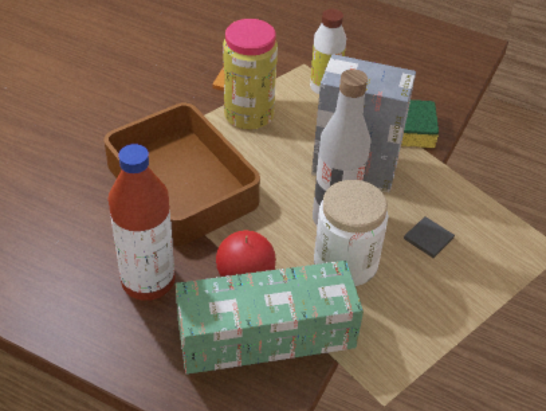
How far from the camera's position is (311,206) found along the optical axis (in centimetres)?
108.0

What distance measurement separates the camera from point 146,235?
885 millimetres

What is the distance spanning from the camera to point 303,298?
88.7 cm

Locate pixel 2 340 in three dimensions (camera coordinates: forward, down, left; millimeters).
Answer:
(928, 152, 306)

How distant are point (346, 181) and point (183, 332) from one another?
261 millimetres

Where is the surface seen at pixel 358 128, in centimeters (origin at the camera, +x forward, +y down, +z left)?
(93.5, -8.9, -9.9)

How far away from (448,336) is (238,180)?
1.145ft

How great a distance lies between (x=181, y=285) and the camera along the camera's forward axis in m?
0.893

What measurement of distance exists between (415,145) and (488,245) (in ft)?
0.640

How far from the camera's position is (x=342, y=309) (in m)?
0.879

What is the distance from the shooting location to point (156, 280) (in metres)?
0.945

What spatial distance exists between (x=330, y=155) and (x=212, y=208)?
0.548ft

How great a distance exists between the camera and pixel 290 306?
0.879 meters

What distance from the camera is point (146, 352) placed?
0.919 meters

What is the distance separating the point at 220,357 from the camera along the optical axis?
0.891m

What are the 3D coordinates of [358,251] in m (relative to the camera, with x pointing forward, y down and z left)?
(0.937, 0.053, -0.099)

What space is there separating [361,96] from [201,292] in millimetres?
279
